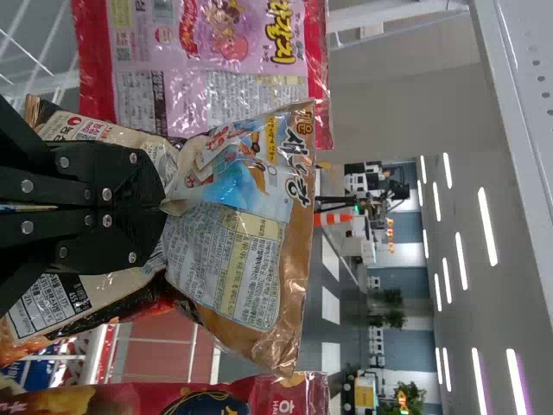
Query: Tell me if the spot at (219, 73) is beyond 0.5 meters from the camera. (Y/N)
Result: N
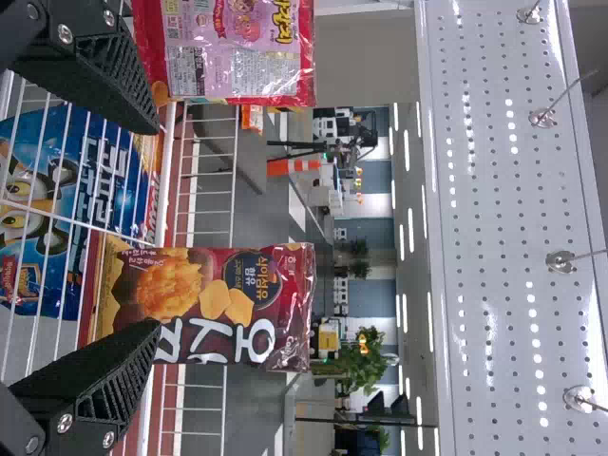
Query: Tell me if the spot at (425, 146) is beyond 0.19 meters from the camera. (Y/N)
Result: Y
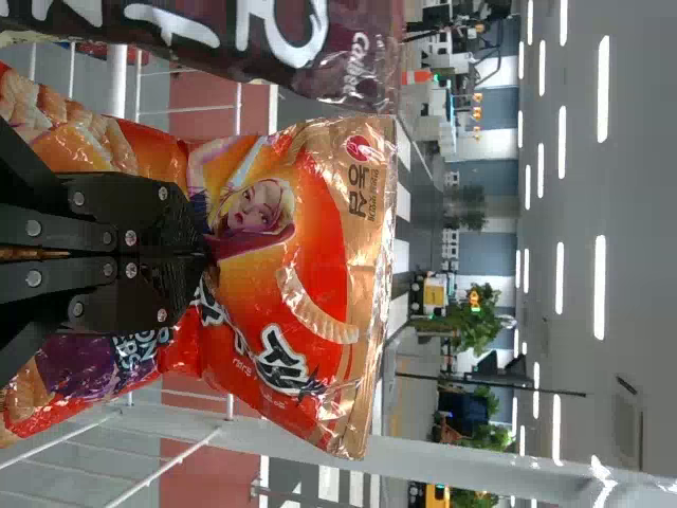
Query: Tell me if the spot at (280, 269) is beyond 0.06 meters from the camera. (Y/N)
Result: Y
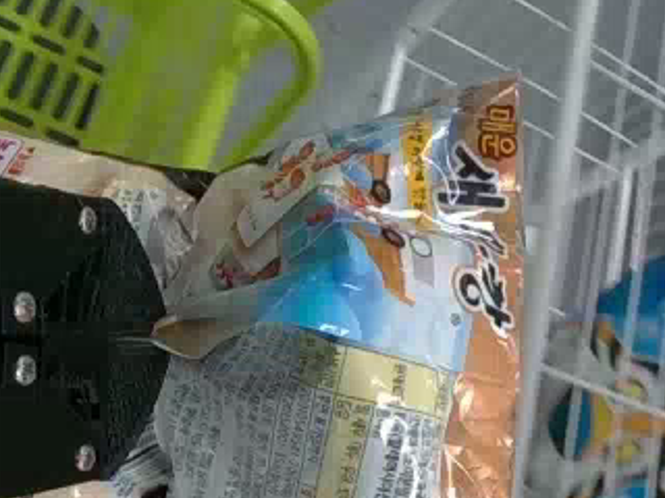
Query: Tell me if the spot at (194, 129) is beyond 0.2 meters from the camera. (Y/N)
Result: Y
